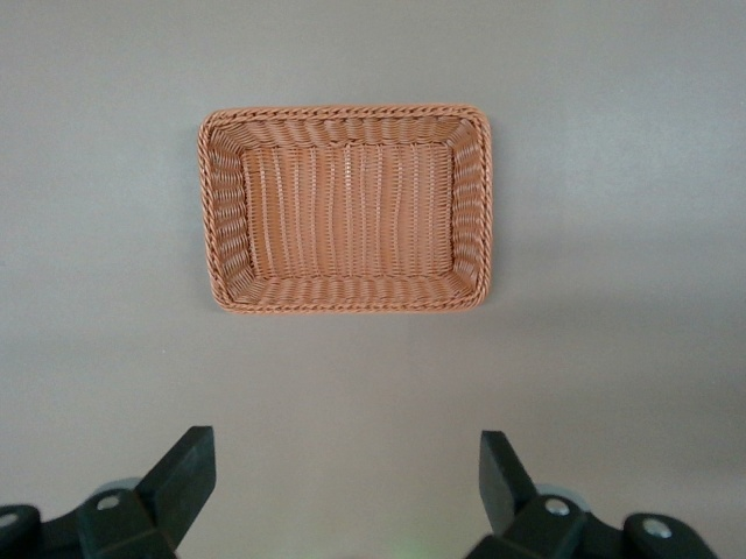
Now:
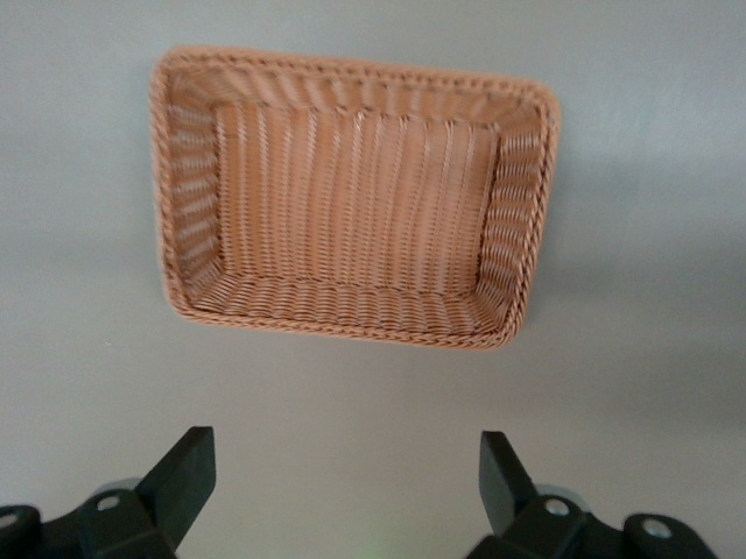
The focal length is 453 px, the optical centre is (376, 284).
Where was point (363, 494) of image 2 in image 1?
[384, 464]
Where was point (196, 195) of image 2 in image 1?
[231, 217]
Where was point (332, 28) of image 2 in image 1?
[321, 88]
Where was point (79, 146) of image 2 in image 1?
[142, 193]
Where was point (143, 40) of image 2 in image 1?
[188, 112]
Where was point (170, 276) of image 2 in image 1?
[216, 278]
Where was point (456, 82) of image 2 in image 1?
[411, 111]
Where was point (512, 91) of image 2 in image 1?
[451, 113]
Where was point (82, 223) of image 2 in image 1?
[144, 252]
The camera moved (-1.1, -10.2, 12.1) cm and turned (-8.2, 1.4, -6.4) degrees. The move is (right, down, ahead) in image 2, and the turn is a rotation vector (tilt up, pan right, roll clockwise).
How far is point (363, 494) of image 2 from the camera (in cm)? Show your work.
Same point in image 1: (384, 464)
Lens distortion: small
Without the rotation = (384, 464) rotated by (8.2, -1.4, 6.4) degrees = (357, 392)
Disparity in y = 392 - 494 = -102 px
Pixels from centre = 392 - 284 = 108 px
Depth = (focal length * move down - pixels from centre * move ahead) / disparity = (453 * (-10.2) - 108 * 12.1) / (-102) = (-4620.6 - 1306.8) / (-102) = -5927.4 / (-102) = 58.1 cm
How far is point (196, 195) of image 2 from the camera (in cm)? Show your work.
Same point in image 1: (231, 217)
Lens distortion: small
Without the rotation = (231, 217) rotated by (8.2, -1.4, 6.4) degrees = (226, 131)
Disparity in y = 131 - 195 = -64 px
Pixels from centre = 131 - 284 = -153 px
Depth = (focal length * move down - pixels from centre * move ahead) / disparity = (453 * (-10.2) - (-153) * 12.1) / (-64) = (-4620.6 - (-1851.3)) / (-64) = -2769.3 / (-64) = 43.3 cm
